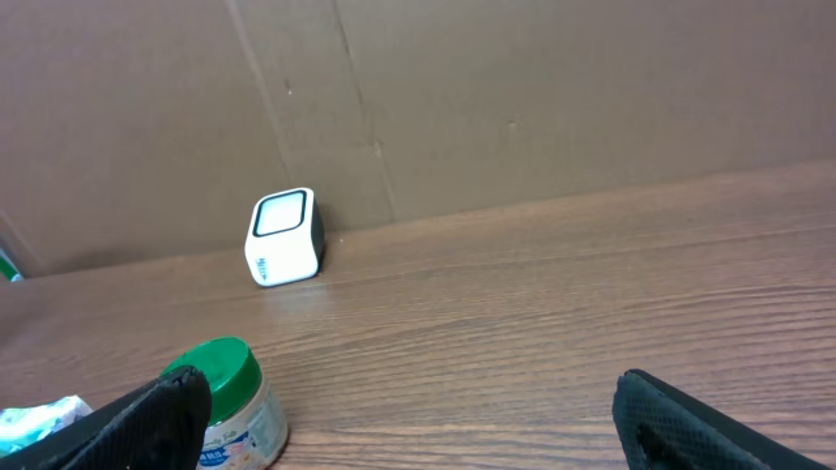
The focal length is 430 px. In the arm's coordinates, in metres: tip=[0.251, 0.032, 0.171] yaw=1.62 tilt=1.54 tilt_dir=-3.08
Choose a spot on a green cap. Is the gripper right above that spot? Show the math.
Green cap: pixel (222, 358)
Going straight down, the gripper lands: below the image
Offset right in the image ≈ -0.163 m
Offset up in the image ≈ 0.153 m
Image right, in the arm's axes = (cos(yaw), sin(yaw)) = (cos(1.62), sin(1.62)) = (-0.049, 0.999)
Image up, in the arm's axes = (-sin(yaw), cos(yaw)) = (-0.999, -0.049)
Move = offset right × image right + offset up × image up = -0.163 × (-0.049, 0.999) + 0.153 × (-0.999, -0.049) = (-0.145, -0.170) m
Goal = tip + move = (0.251, 0.032) + (-0.145, -0.170) = (0.106, -0.138) m
Length of the move = √((-0.145)² + (-0.170)²) = 0.223 m
Lined up (within 0.02 m)? 0.223 ≥ 0.02, so no
